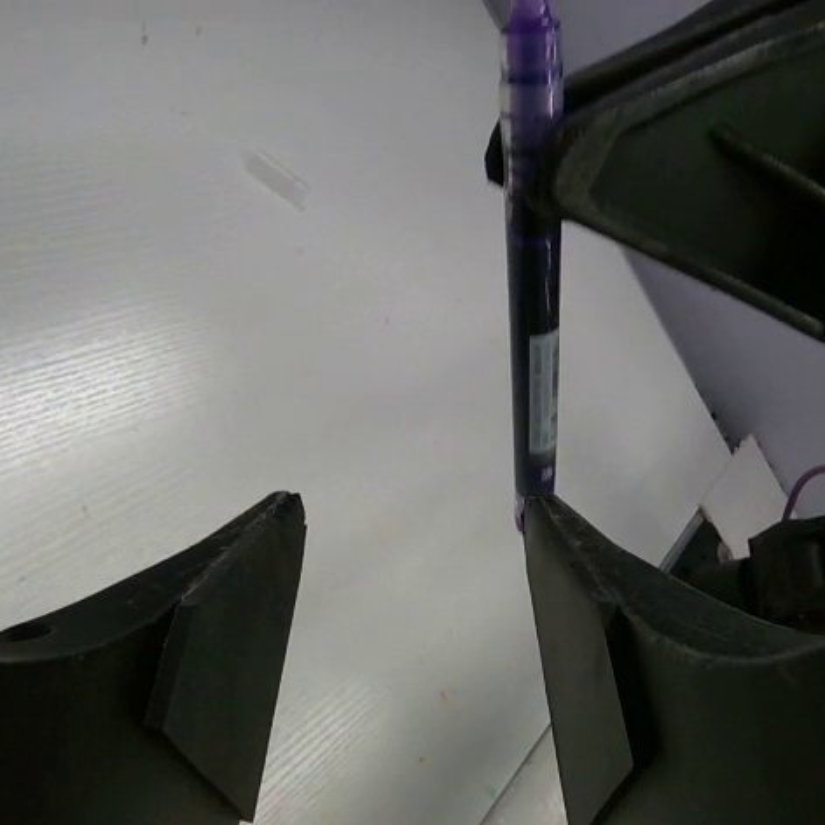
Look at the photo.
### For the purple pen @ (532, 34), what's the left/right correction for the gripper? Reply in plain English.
That's 19 mm to the right.

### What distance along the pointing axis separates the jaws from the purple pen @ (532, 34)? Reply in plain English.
22 mm forward.

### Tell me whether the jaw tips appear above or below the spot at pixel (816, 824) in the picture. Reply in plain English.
The jaw tips appear above the spot at pixel (816, 824) in the picture.

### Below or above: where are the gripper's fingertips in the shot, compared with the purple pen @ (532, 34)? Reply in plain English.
The gripper's fingertips appear below the purple pen @ (532, 34) in the shot.

